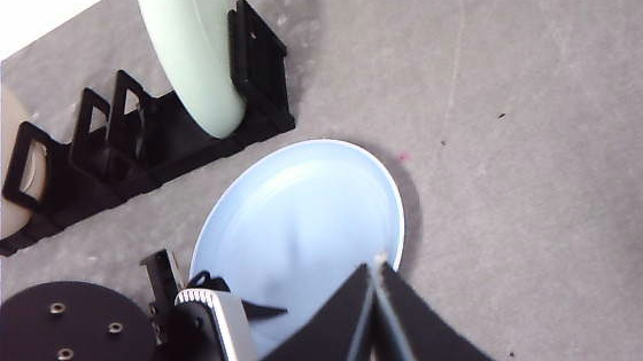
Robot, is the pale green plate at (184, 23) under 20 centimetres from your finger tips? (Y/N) N
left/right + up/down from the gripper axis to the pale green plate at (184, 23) left 14.5 centimetres, up 3.8 centimetres
